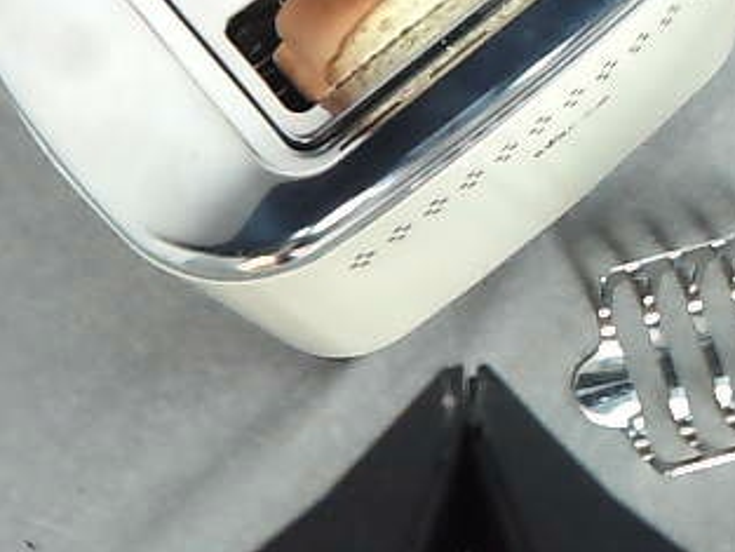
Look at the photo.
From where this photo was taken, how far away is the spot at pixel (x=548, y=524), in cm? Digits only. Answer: 9.1
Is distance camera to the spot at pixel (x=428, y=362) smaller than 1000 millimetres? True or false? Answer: true
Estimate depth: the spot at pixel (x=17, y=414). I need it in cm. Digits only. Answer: 47.7
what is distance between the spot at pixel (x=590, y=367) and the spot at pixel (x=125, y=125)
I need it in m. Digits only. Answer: 0.226
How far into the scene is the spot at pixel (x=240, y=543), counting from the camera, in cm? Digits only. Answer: 44.9
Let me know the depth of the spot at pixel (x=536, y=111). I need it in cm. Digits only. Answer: 29.9
